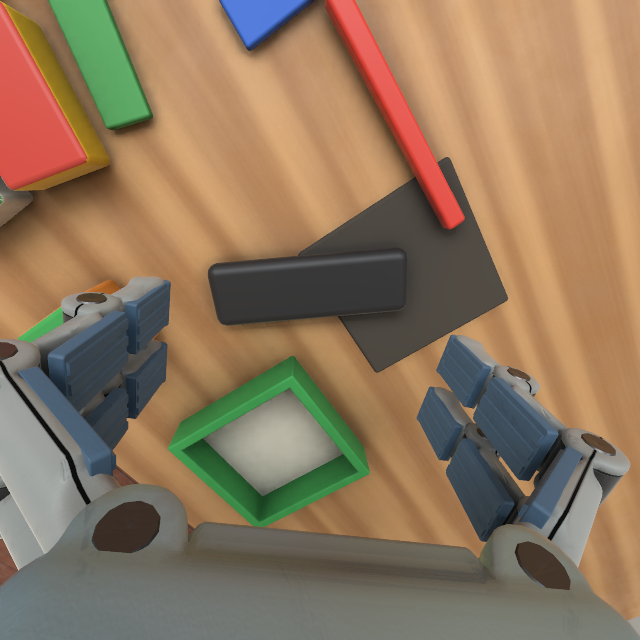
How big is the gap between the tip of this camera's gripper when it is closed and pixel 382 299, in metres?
0.120

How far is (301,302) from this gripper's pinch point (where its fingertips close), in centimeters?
10.6

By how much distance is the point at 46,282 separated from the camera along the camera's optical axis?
0.252 meters

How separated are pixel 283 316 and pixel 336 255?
0.061 metres

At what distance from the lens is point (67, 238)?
24.1 centimetres

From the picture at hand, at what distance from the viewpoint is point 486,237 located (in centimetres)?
25.9

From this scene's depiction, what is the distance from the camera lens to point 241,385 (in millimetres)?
298

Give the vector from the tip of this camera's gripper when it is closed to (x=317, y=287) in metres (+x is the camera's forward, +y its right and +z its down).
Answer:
(0.097, 0.004, -0.041)

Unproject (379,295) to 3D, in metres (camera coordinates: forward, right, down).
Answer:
(0.249, 0.045, -0.018)

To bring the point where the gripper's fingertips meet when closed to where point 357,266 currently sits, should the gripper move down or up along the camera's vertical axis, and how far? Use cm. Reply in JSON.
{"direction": "up", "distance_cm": 5.5}

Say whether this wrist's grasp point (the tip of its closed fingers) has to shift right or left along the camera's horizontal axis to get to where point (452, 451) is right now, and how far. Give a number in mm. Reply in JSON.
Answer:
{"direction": "right", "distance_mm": 61}

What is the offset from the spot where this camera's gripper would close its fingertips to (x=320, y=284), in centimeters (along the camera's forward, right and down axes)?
(9.6, 0.6, -4.3)

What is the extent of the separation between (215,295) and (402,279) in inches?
5.50

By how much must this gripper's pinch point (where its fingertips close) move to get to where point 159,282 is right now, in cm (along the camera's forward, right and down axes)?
(-2.3, -5.5, -3.1)

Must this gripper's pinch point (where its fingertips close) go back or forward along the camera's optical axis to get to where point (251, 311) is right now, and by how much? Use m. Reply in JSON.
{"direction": "forward", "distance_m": 0.103}

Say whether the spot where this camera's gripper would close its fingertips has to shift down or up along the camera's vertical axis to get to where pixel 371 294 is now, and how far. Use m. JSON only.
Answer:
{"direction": "up", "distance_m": 0.036}

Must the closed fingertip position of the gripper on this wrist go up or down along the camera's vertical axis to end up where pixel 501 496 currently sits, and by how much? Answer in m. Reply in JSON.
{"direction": "down", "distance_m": 0.039}

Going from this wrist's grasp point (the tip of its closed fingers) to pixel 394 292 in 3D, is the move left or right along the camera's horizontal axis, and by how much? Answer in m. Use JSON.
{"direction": "right", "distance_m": 0.062}

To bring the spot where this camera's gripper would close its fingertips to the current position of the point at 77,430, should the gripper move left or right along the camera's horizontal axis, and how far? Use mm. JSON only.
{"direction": "left", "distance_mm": 36}

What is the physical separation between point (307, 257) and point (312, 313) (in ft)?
0.140
